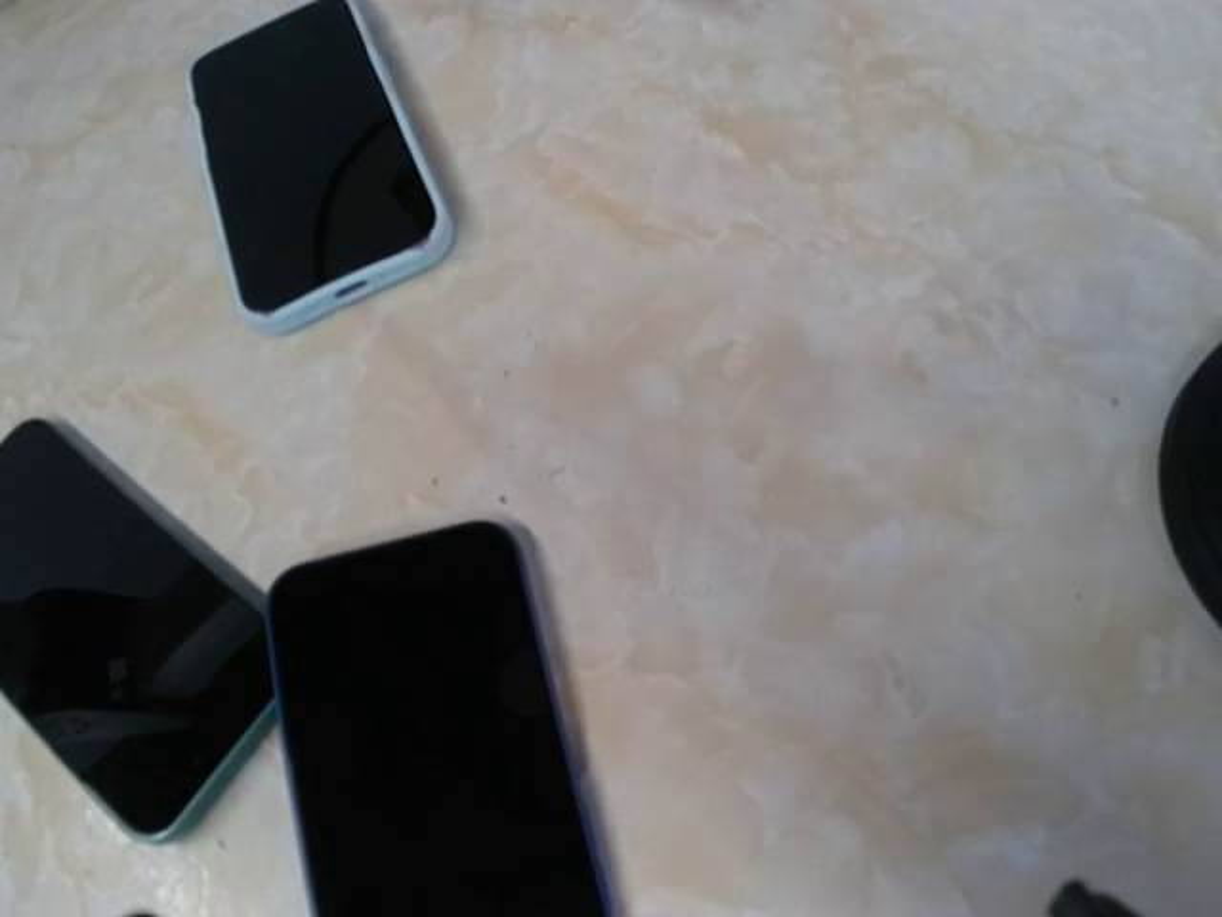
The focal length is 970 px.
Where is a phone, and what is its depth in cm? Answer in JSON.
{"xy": [329, 205], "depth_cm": 31.4}
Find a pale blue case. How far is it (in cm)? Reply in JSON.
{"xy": [346, 291], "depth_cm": 30.2}
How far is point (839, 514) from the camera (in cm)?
25.5
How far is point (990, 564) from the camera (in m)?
0.243
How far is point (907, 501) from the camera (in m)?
0.254
